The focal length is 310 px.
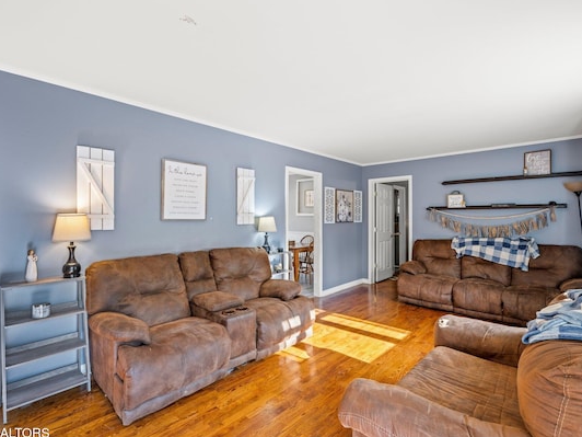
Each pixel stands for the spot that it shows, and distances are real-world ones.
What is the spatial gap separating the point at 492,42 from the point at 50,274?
143 inches

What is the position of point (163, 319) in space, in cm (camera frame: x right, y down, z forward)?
(-111, 88, 275)

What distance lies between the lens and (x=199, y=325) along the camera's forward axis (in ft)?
8.43

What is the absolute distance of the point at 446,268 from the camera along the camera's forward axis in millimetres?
4717

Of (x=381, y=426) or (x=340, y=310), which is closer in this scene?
(x=381, y=426)

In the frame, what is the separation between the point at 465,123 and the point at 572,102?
950 millimetres

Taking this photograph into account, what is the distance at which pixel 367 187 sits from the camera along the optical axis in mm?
6222

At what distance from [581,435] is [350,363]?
2.14 metres

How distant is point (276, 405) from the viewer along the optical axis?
2255 millimetres

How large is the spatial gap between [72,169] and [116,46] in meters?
1.15

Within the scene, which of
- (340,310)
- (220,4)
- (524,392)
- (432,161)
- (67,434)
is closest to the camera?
(524,392)

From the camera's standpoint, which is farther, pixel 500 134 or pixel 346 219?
pixel 346 219

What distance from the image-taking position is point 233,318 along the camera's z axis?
268 cm

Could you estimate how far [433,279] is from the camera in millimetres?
4488

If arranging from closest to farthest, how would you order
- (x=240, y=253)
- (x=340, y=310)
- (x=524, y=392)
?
(x=524, y=392) → (x=240, y=253) → (x=340, y=310)

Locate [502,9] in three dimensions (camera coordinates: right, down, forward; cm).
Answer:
(115, -113, 165)

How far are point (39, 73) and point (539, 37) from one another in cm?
356

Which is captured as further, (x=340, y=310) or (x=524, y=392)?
(x=340, y=310)

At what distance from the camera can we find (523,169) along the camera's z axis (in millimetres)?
4510

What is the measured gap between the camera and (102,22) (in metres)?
1.84

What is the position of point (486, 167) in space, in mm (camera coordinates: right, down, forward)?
(3113, -818, 4835)

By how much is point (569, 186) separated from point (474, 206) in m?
1.18

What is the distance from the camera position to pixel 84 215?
2495 mm
